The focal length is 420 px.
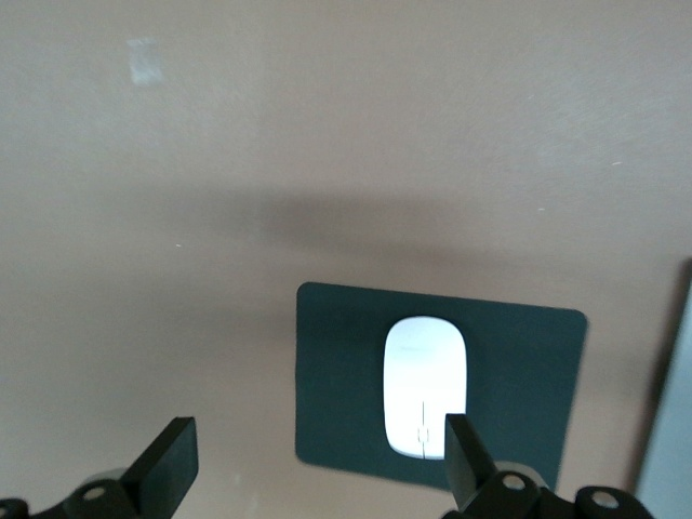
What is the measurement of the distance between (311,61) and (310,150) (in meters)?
0.06

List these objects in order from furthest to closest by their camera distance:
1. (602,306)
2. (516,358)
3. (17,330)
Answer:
1. (17,330)
2. (516,358)
3. (602,306)

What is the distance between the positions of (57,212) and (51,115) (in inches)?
3.09

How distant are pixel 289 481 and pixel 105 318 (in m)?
0.22

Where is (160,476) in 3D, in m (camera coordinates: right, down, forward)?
(-0.055, 0.062, 0.122)

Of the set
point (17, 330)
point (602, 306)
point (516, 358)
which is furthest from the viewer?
point (17, 330)

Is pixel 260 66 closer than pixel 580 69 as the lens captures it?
No

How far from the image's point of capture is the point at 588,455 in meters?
0.30

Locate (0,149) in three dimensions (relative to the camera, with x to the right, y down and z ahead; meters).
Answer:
(-0.294, -0.096, 0.350)

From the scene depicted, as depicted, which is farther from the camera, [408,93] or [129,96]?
[129,96]

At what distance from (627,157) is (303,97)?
20.9cm

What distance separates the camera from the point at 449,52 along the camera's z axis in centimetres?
26.0

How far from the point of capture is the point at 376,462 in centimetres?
34.1

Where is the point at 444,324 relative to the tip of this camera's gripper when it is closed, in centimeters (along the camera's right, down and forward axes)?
(7.7, -2.0, 12.7)

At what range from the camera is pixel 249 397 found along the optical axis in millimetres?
353

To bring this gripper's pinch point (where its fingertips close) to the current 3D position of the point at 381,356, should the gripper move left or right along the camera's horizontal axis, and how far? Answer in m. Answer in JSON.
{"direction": "right", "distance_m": 0.034}

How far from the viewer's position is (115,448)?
40.1 cm

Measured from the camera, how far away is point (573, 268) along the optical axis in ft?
0.90

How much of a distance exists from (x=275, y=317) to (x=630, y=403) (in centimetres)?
26.2

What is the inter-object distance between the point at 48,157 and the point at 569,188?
0.40m

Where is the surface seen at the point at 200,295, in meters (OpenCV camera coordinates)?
(-0.121, 0.026, 0.340)

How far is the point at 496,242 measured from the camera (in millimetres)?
280

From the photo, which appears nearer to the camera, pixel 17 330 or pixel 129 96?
pixel 129 96

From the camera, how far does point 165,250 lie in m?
0.34

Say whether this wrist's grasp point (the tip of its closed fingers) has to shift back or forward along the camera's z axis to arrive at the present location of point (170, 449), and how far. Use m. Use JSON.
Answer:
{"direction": "back", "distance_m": 0.036}

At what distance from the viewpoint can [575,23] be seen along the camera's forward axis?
242mm

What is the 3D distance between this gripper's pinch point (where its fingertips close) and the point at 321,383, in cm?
17.4
